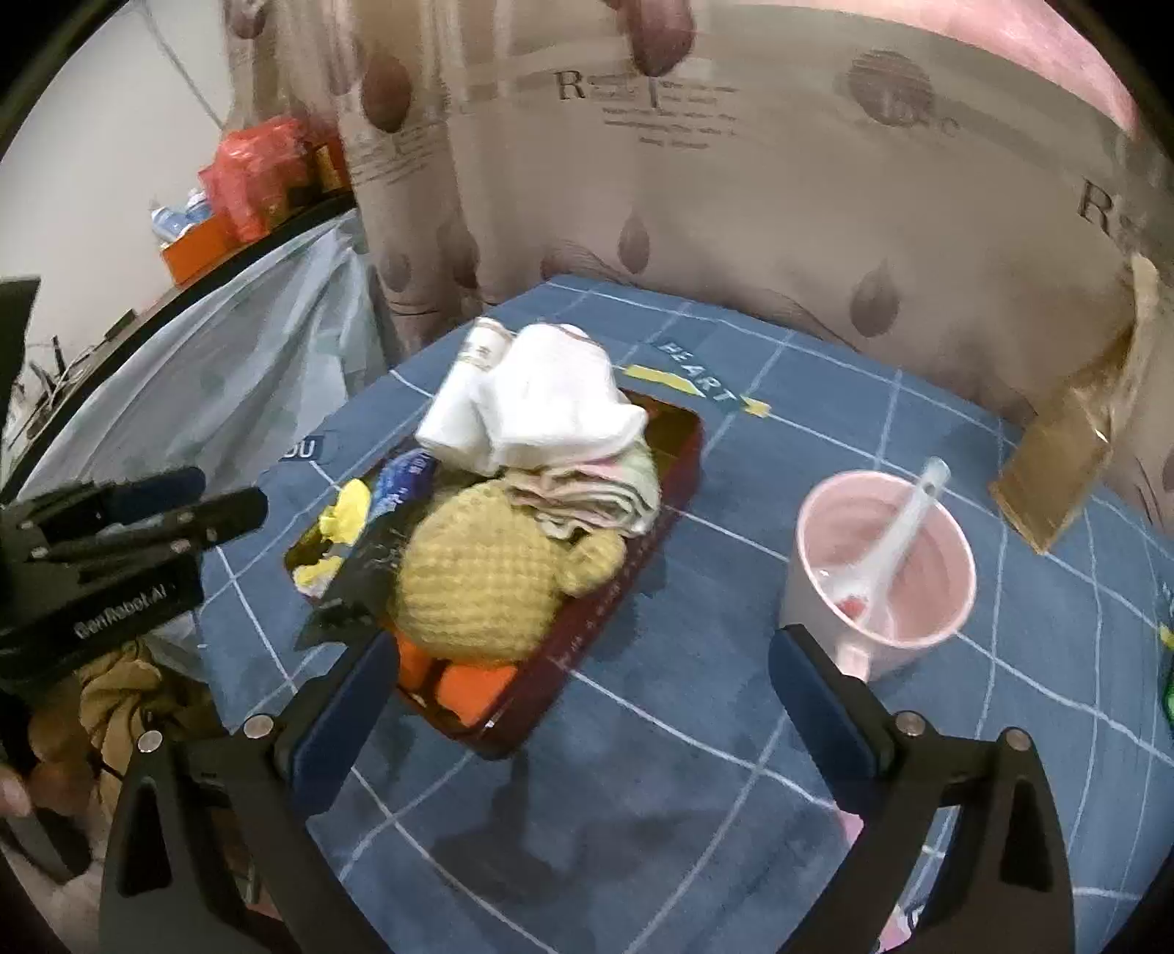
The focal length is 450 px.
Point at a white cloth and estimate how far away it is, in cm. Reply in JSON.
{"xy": [552, 405], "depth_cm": 20.4}
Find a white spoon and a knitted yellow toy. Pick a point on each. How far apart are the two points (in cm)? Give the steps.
White spoon: pixel (858, 588), depth ≈ 20.6 cm
Knitted yellow toy: pixel (486, 581), depth ≈ 19.0 cm
Difference across the image ≈ 18.8 cm
Depth difference = 20.6 - 19.0 = 1.6 cm
Straight-line distance = √(difference across the image² + depth difference²) = √(18.8² + 1.6²) = 18.9 cm
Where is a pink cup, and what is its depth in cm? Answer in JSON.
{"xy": [845, 514], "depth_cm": 20.5}
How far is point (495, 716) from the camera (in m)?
0.173
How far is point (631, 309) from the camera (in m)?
0.490
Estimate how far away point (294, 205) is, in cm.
56.9
